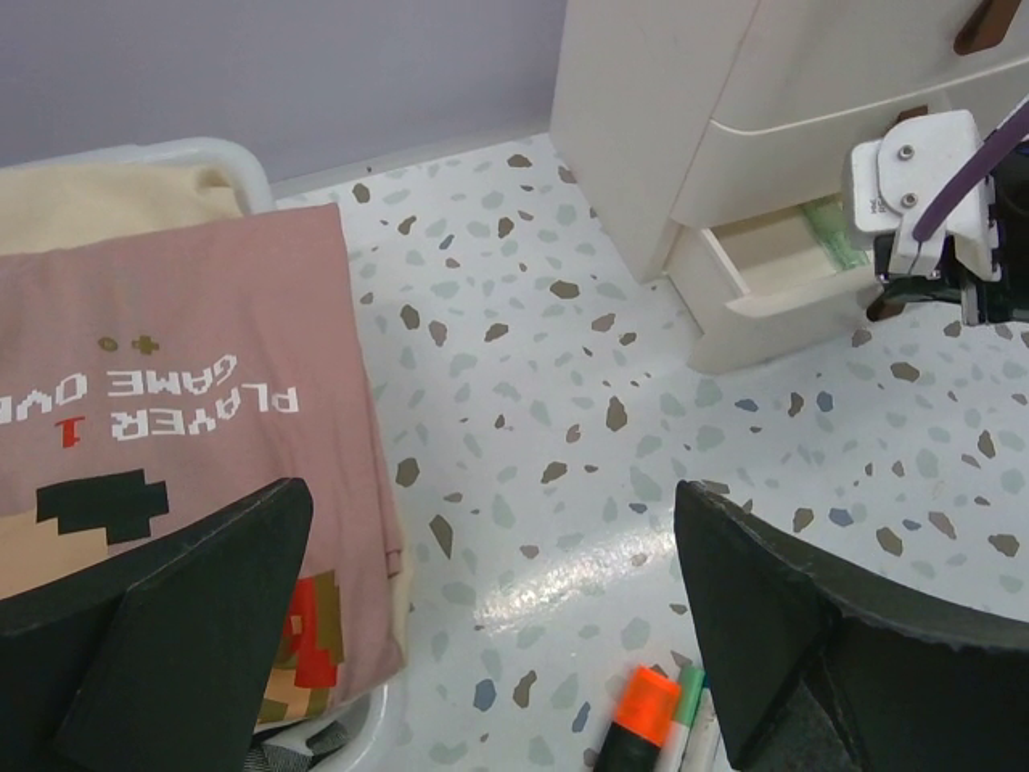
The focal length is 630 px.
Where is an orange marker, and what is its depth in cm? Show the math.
Pixel: (640, 724)
Endpoints: (615, 717), (666, 737)
Size in the image = √((666 − 615)² + (737 − 717)²) = 55 px
Actual size ≈ 2.8 cm
Distance from the camera = focal length × actual size ÷ size in the image = 630 × 2.8 ÷ 55 = 32.1 cm
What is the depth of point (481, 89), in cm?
49.6
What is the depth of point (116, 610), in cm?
7.7
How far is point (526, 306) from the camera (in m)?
0.45
